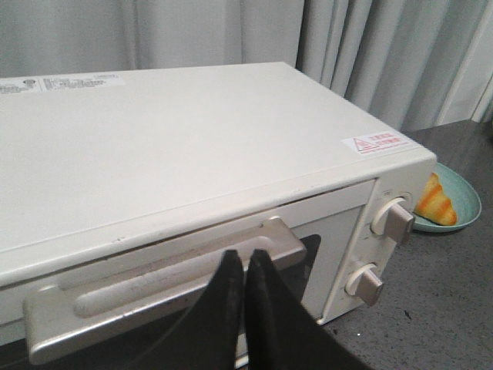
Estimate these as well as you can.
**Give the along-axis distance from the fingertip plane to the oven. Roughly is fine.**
11 centimeters.

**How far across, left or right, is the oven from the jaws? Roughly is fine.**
Left 6 centimeters.

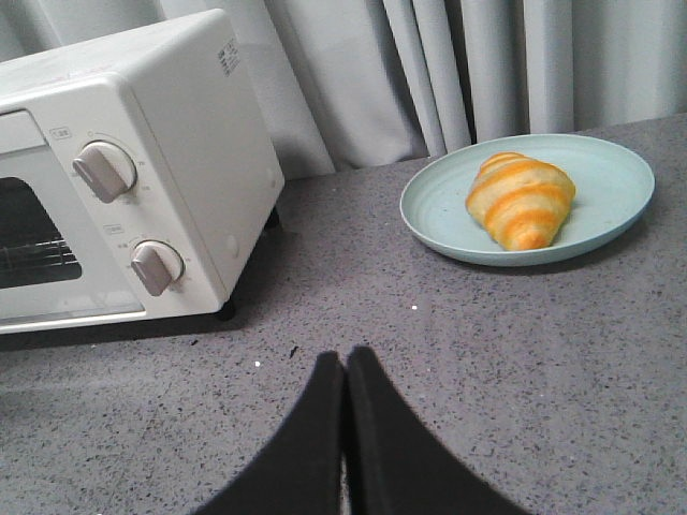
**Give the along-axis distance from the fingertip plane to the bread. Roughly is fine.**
29 centimeters.

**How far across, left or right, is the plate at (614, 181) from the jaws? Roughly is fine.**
Right 23 centimeters.

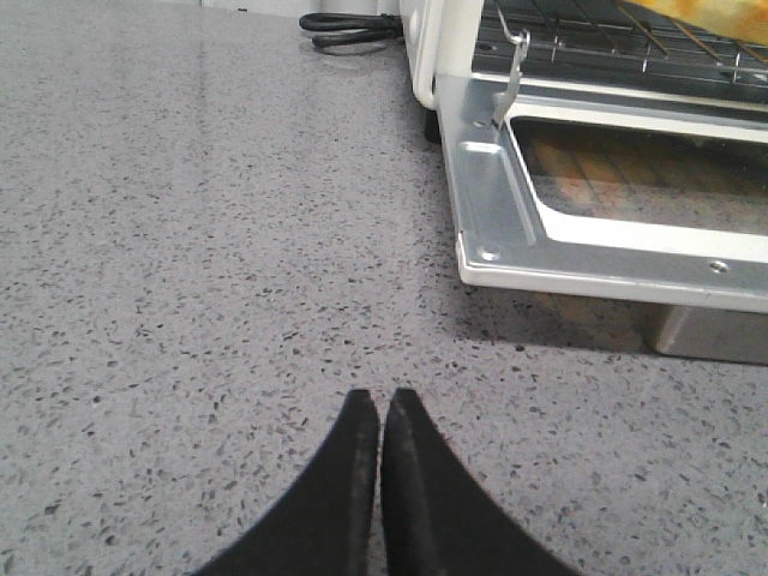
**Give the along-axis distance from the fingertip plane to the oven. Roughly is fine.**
21 centimeters.

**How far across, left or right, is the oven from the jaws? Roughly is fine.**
Right 12 centimeters.

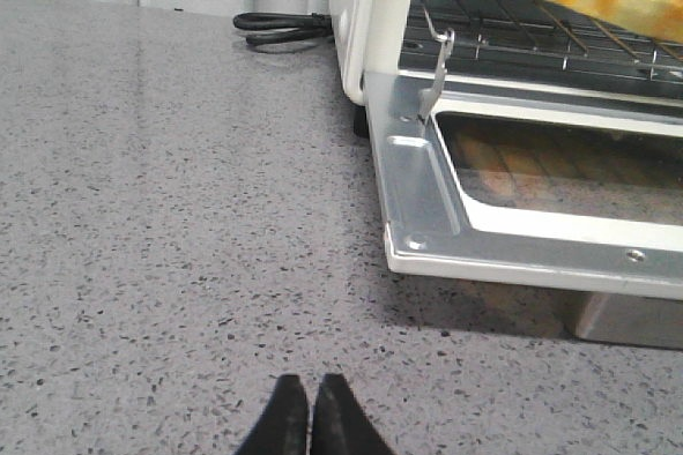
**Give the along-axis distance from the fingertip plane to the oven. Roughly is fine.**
21 centimeters.

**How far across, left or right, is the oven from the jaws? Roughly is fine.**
Right 12 centimeters.

